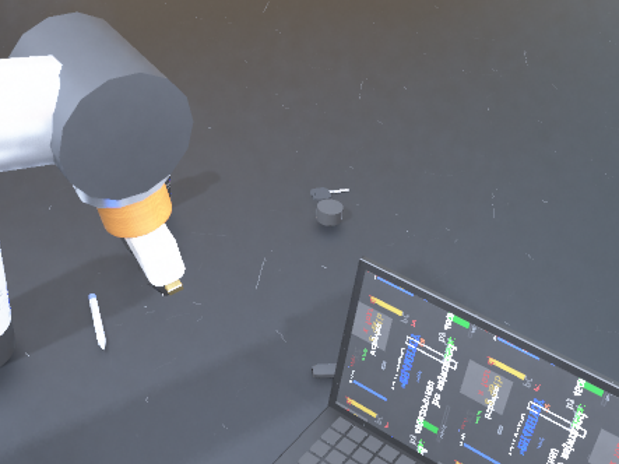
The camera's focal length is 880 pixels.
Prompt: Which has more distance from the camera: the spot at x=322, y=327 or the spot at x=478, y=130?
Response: the spot at x=478, y=130

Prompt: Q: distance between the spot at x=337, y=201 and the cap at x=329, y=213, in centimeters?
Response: 3.0 cm

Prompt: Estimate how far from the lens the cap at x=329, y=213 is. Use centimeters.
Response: 118.8 cm

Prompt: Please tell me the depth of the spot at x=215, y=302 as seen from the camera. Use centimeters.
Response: 106.1 cm

